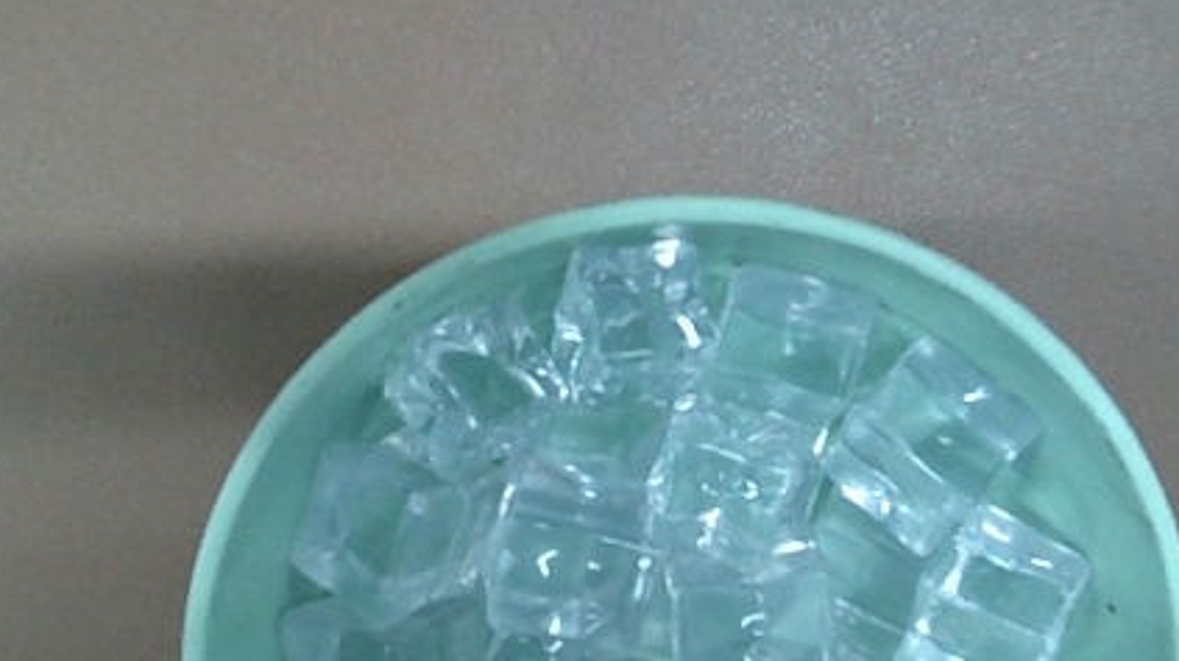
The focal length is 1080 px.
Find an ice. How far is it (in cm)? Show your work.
Position in the image: (921, 447)
Edges: (865, 509), (986, 374)
Span in pixels = sqrt((986 - 865)**2 + (509 - 374)**2) = 181 px
Real span ~ 2.6 cm
Distance from the camera = focal length * real span / span in pixels = 1080 * 2.6 / 181 = 15.5 cm
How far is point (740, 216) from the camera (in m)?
0.136
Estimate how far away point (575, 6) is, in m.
0.179
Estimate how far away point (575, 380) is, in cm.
15.7
